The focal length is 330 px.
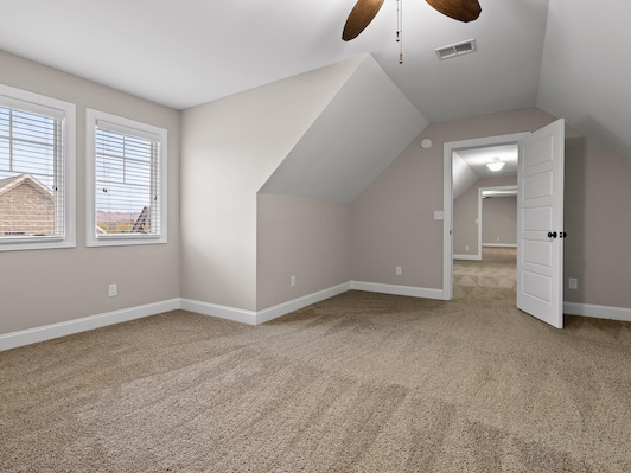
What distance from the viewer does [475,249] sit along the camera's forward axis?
9531 millimetres

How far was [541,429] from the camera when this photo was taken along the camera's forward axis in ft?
5.53

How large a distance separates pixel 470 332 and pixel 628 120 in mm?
2318

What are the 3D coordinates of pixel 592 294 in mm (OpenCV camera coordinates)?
(3130, 653, 3714)

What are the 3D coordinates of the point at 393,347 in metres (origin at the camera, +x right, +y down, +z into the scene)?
(0.66, 0.94, 2.82)

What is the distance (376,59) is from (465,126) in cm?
205

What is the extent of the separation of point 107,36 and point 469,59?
293cm

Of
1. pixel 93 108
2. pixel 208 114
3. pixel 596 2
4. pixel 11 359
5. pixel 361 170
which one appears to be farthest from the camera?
pixel 361 170

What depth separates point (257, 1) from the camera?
6.92 ft

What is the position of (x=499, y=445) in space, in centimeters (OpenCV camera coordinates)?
(87, 99, 157)

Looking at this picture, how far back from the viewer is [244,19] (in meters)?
2.29

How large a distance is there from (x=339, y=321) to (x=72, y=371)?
2288 millimetres

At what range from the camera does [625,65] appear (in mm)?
2258

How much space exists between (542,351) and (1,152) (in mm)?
4696

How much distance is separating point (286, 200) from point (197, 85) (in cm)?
150

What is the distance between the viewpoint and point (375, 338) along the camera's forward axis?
3.06m

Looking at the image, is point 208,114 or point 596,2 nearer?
point 596,2

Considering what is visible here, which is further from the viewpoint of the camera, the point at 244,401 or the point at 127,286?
the point at 127,286

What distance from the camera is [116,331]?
3244 millimetres

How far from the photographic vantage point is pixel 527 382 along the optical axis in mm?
2184

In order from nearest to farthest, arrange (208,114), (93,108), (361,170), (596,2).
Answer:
(596,2) < (93,108) < (208,114) < (361,170)

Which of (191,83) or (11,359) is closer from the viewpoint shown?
(11,359)

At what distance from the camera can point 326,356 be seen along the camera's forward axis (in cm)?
266
